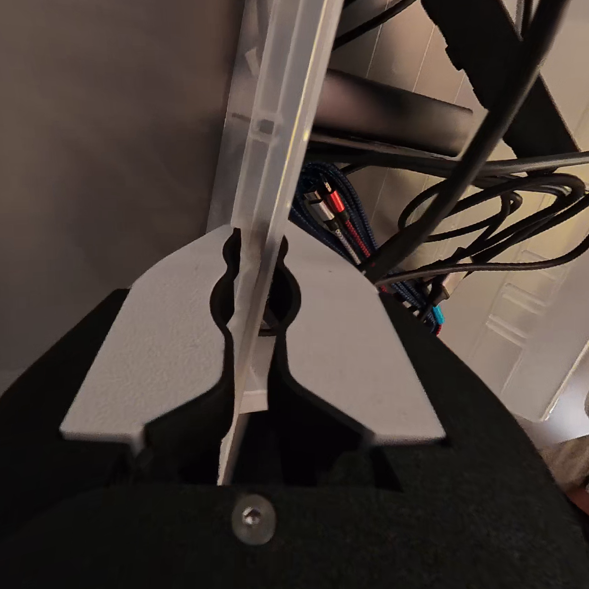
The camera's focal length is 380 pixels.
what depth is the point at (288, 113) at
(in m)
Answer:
0.106
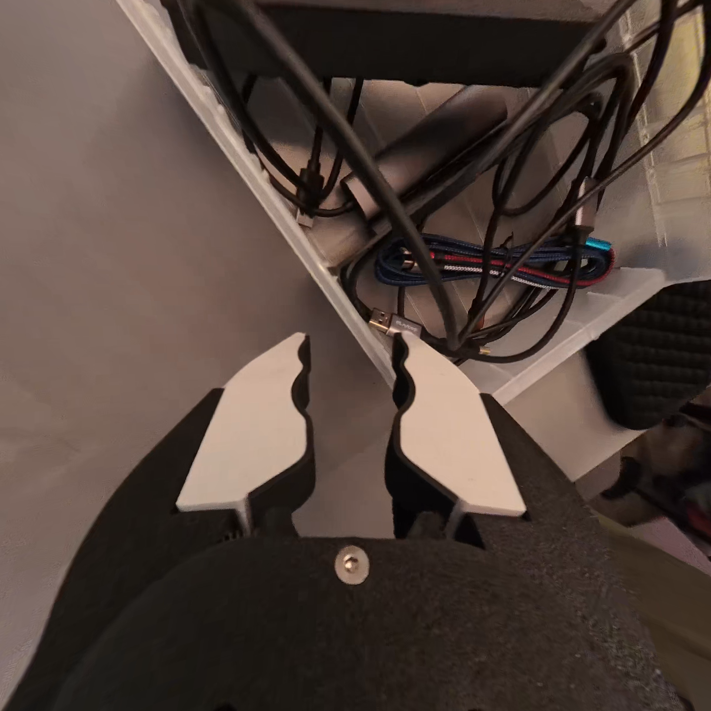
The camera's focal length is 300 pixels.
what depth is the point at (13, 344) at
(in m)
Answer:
0.174
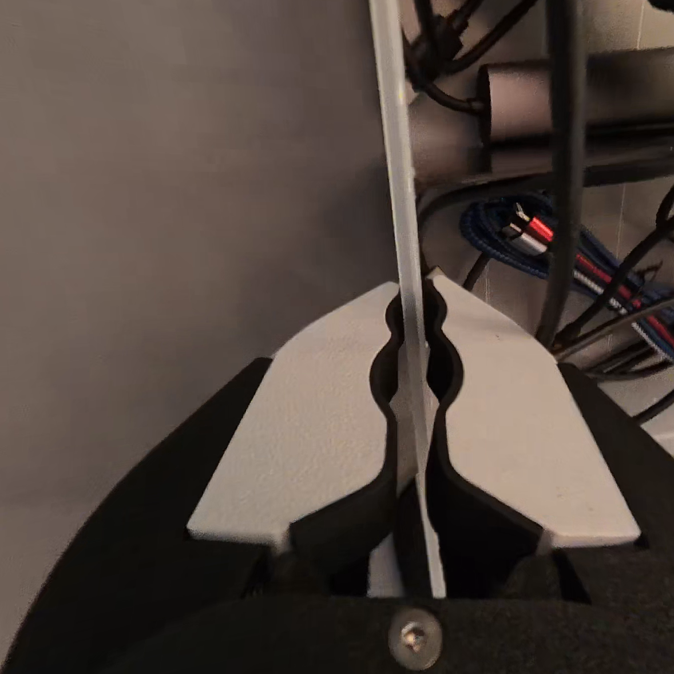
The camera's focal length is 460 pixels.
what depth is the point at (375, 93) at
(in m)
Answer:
0.178
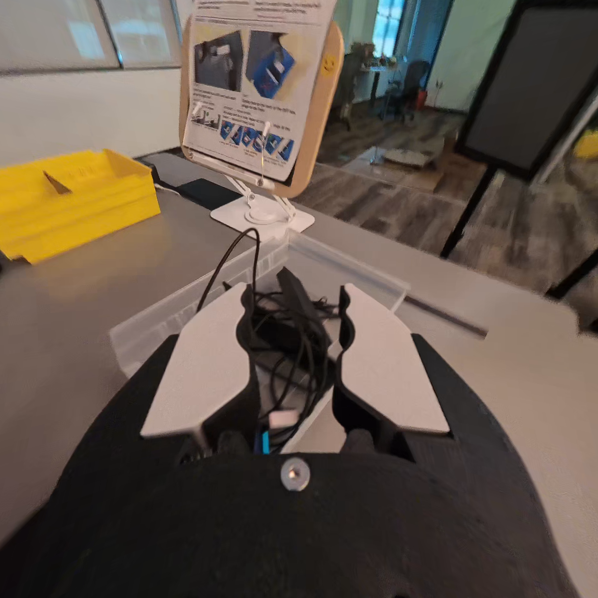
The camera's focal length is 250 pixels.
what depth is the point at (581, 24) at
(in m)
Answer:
0.474
